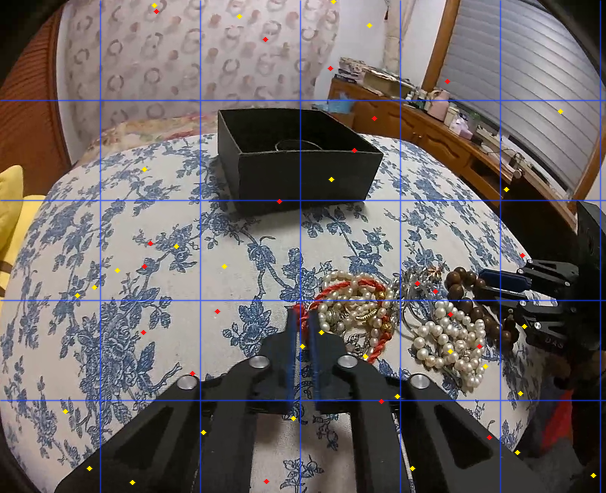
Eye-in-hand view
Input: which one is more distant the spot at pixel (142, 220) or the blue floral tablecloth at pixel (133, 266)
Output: the spot at pixel (142, 220)
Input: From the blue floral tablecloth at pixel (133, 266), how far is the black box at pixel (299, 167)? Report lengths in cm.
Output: about 14.2 centimeters
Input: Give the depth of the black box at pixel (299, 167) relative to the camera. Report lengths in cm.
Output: about 16.3 centimeters
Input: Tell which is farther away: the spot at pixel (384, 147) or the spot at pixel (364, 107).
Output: the spot at pixel (364, 107)
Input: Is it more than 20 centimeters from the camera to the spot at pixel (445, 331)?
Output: no
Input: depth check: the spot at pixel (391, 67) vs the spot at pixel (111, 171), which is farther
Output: the spot at pixel (391, 67)
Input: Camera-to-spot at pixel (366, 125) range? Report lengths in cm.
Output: about 159.6 centimeters
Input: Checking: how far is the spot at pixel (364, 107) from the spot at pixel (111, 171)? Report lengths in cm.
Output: about 188.3 centimeters
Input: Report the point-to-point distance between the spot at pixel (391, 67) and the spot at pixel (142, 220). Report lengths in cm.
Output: about 227.9 centimeters
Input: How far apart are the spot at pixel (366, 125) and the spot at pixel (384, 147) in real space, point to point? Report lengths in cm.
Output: about 154.8 centimeters
